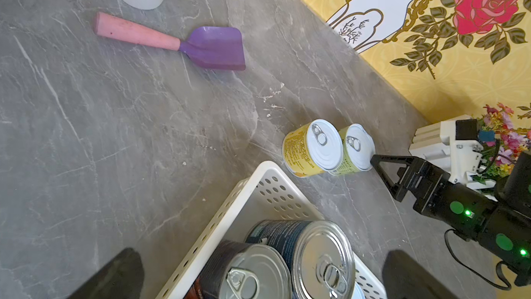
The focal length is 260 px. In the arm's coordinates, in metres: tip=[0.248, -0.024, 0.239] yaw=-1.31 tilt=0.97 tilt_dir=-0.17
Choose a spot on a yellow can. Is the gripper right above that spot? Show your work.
Yellow can: at (298, 153)
Going straight down, the gripper lands at: (147, 240)
Error right in the picture ≈ 0.187 m
Error up in the picture ≈ 0.108 m
Picture right, in the arm's axes = (cos(yaw), sin(yaw)) = (cos(-1.31), sin(-1.31)) = (0.258, -0.966)
Picture up, in the arm's axes = (-sin(yaw), cos(yaw)) = (0.966, 0.258)
Move = error right × picture right + error up × picture up = 0.187 × (0.258, -0.966) + 0.108 × (0.966, 0.258) = (0.153, -0.153) m
New position = tip + move = (0.248, -0.024) + (0.153, -0.153) = (0.401, -0.177) m
Distance to move = √(0.153² + (-0.153)²) = 0.216 m
Lined up (within 0.02 m)? 0.216 ≥ 0.02, so no
